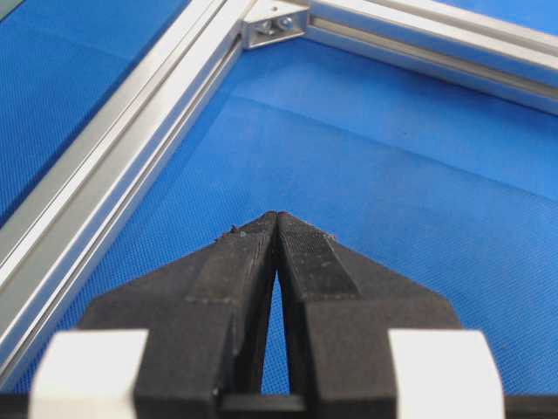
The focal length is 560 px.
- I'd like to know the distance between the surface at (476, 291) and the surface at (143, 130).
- 0.15 metres.
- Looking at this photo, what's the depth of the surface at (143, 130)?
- 0.24 metres.
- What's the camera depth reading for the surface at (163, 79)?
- 0.26 metres.
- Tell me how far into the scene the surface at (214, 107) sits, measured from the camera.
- 0.28 metres.
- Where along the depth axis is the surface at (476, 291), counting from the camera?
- 0.22 metres.
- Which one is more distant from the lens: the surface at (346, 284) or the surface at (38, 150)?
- The surface at (38, 150).
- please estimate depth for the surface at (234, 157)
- 0.26 metres.
